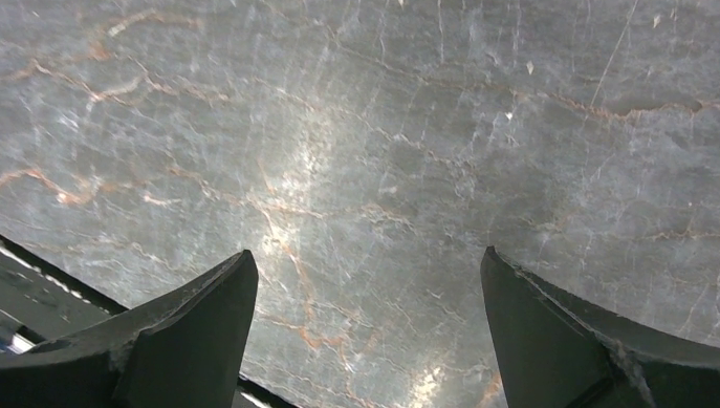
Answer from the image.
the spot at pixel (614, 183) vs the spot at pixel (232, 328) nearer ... the spot at pixel (232, 328)
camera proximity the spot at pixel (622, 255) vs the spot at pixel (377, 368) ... the spot at pixel (622, 255)
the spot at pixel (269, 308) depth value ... 26 centimeters
